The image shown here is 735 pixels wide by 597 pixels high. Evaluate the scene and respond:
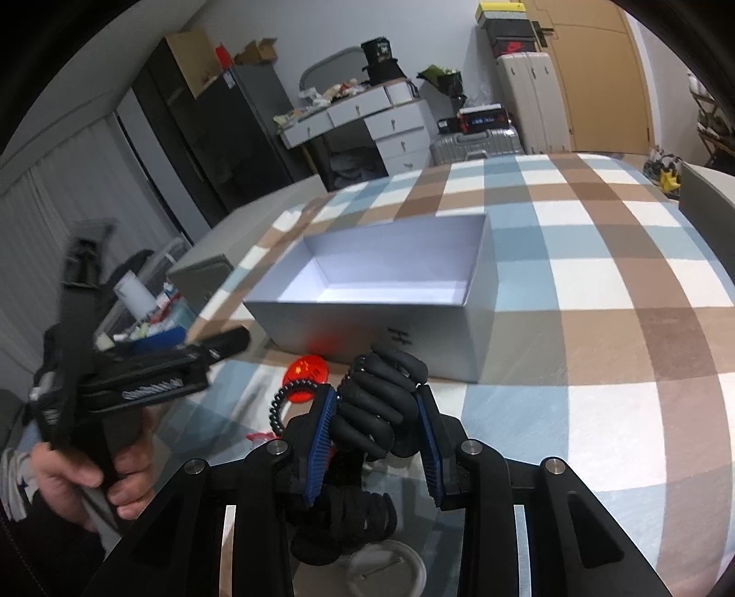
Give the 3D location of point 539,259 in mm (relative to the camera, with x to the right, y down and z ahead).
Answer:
(144, -52, 216)

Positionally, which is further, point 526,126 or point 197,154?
point 197,154

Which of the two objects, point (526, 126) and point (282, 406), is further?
point (526, 126)

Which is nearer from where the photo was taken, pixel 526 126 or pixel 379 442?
pixel 379 442

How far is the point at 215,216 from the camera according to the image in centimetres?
239.8

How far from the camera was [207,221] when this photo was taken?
2453 mm

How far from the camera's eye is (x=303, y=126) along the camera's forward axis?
4.932ft

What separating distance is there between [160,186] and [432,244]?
3.380 metres

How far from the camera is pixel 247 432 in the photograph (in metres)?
0.200

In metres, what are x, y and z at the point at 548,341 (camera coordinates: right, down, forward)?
(0.113, 0.015, 0.161)

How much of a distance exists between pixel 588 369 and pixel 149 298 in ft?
4.682

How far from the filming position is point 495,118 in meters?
1.010

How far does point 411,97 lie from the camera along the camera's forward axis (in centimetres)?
127.1

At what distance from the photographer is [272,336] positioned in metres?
0.244

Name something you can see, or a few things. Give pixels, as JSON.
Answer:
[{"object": "coiled black hair tie", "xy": [359, 519]}, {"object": "white round badge", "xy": [386, 570]}, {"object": "black chunky bracelet", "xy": [381, 404]}]

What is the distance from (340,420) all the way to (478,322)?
0.300ft

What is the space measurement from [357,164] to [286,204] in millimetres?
1498

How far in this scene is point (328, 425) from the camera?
9.4 centimetres
